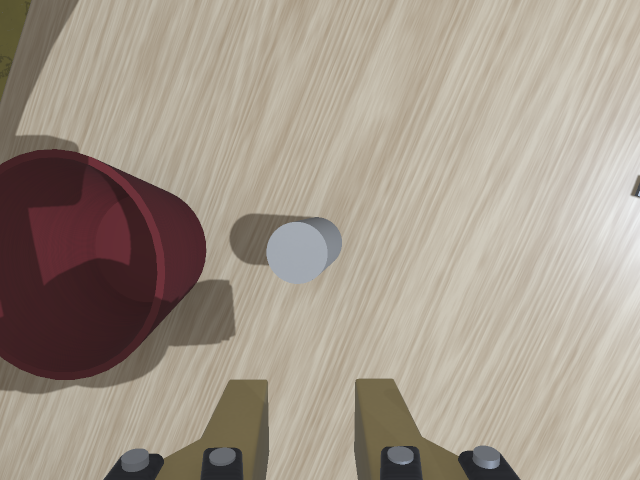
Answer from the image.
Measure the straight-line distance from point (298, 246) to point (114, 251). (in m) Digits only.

0.11

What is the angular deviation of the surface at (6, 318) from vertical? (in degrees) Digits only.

10

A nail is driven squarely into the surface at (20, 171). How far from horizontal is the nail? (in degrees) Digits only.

10

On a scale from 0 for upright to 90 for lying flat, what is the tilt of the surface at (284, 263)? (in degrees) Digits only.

90

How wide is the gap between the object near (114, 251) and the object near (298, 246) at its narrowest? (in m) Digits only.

0.03

